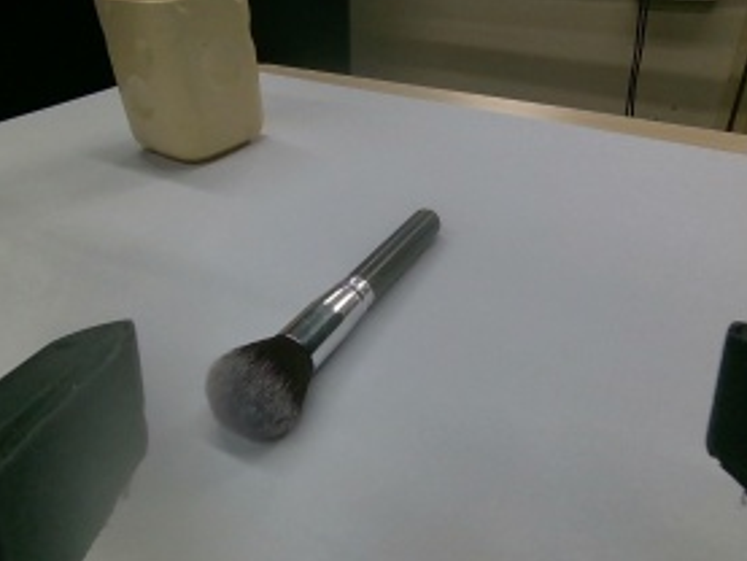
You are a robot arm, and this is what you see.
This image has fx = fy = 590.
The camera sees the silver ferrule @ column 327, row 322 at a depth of 9 inches.
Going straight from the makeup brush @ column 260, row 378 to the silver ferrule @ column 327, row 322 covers 2 inches.
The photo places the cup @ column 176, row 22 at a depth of 14 inches.
